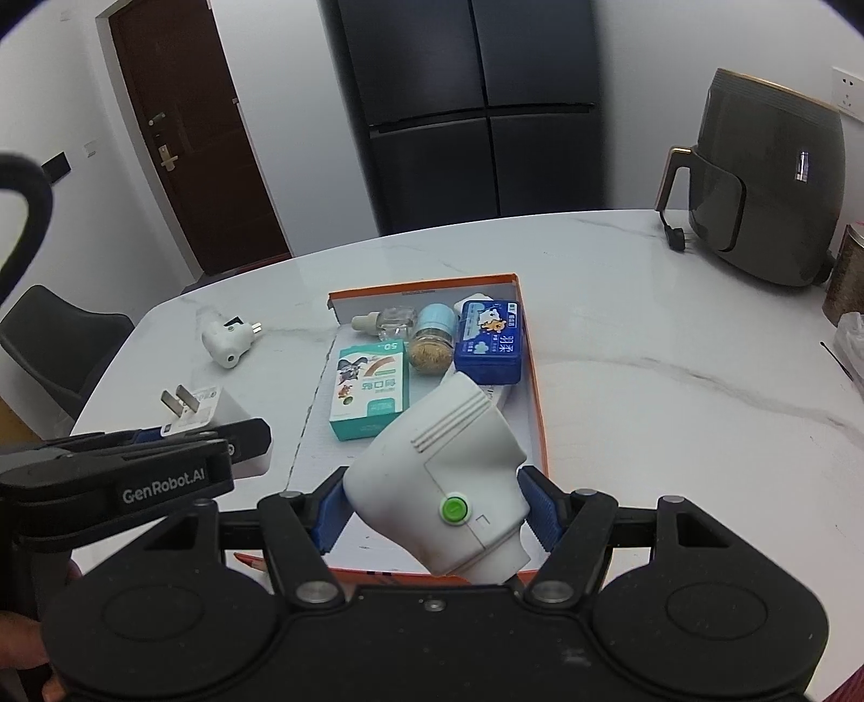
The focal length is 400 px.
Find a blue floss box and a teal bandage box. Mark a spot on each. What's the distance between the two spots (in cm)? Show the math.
Blue floss box: at (487, 352), depth: about 34.6 cm
Teal bandage box: at (370, 396), depth: about 37.1 cm
Gap in the image plane: about 11.2 cm
Depth gap = 37.1 - 34.6 = 2.5 cm
Distance = sqrt(gap in the image plane^2 + depth gap^2) = sqrt(11.2^2 + 2.5^2) = 11.5 cm
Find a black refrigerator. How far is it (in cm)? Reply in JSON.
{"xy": [472, 101], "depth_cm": 110.8}
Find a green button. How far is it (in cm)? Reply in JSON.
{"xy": [454, 510], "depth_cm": 10.4}
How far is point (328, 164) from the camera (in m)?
1.213
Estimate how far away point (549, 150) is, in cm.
122.9
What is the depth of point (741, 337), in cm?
38.5
